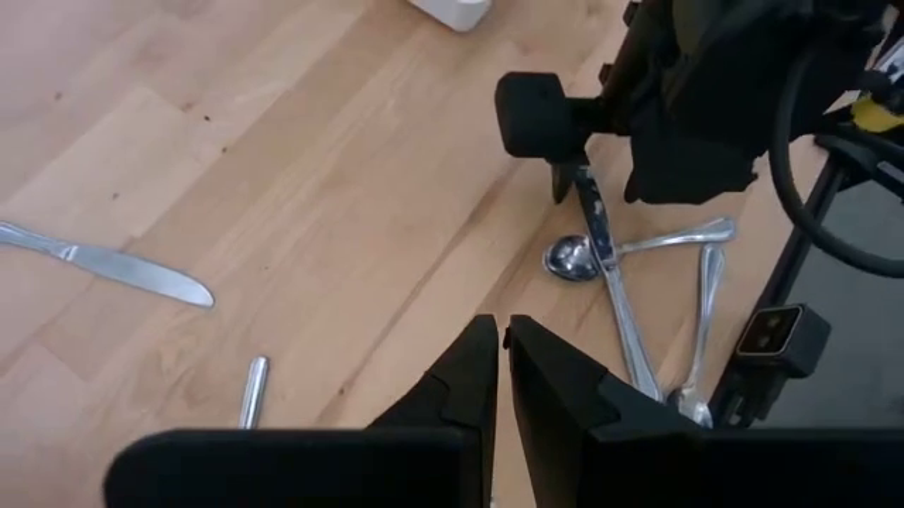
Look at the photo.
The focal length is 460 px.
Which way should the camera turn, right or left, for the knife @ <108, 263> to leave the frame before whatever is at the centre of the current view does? Right.
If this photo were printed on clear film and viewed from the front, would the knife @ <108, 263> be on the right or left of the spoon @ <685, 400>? Left.
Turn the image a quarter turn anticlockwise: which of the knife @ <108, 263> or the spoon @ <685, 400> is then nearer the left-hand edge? The knife.
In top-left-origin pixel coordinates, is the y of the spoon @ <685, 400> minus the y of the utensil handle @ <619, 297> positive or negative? Positive.
